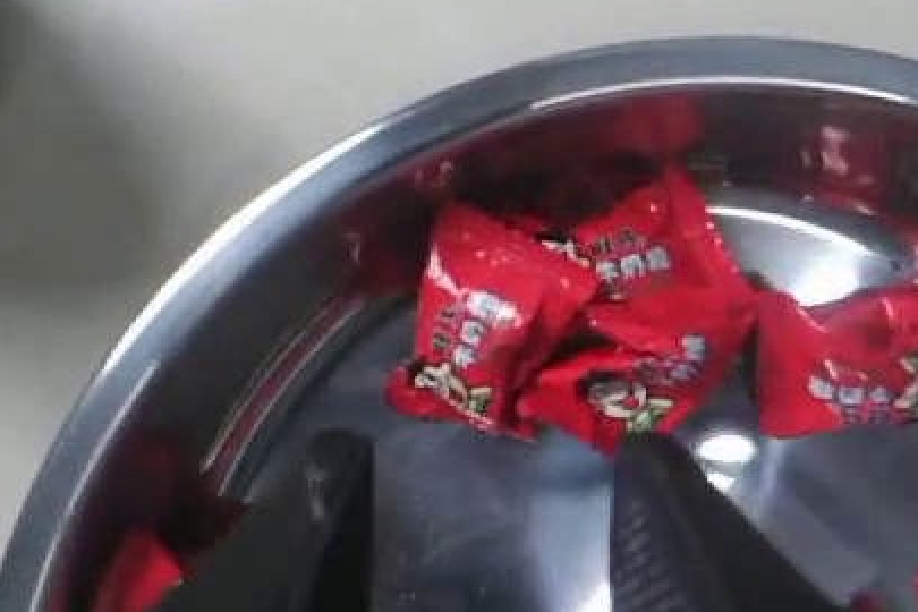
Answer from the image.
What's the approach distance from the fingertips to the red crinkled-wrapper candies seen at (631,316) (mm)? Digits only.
68
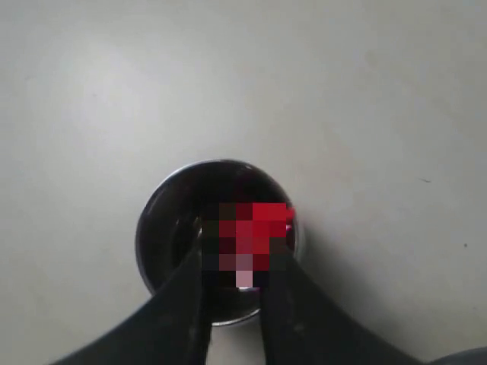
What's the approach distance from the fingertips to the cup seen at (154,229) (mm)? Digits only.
46
